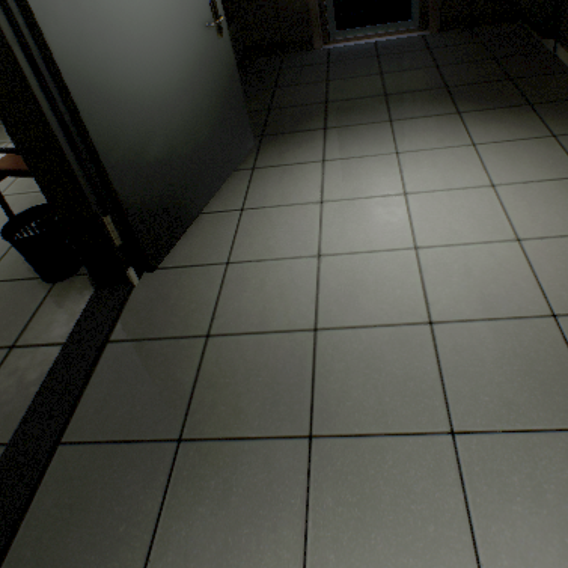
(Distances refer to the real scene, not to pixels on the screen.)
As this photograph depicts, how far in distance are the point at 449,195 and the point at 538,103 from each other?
134 cm

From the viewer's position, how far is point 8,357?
7.95ft

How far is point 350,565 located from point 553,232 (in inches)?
69.8

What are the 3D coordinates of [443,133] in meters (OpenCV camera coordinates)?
(1.12, -1.07, 3.23)

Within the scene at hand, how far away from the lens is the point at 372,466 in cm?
171

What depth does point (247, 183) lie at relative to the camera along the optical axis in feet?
10.5

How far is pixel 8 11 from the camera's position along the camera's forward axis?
1724mm

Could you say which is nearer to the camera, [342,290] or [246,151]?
[342,290]

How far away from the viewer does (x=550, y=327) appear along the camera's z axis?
77.2 inches

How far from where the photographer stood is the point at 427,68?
4.12 m

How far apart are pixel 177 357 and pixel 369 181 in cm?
159

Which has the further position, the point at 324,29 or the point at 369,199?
the point at 324,29

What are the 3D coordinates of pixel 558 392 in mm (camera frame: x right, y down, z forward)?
(991, 380, 1764)

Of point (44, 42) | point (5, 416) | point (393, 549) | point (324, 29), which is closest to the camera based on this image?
point (393, 549)

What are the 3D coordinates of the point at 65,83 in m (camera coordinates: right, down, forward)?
(-0.89, -0.83, 1.92)

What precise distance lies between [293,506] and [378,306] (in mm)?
915

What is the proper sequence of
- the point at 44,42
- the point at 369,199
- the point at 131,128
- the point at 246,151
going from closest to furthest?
the point at 44,42, the point at 131,128, the point at 369,199, the point at 246,151

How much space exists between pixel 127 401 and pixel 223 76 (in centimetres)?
206

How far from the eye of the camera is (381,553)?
5.01 feet

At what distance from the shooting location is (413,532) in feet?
5.08

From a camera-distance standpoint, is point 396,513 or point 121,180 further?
point 121,180

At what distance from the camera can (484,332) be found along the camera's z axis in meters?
2.01

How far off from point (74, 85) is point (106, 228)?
70 cm
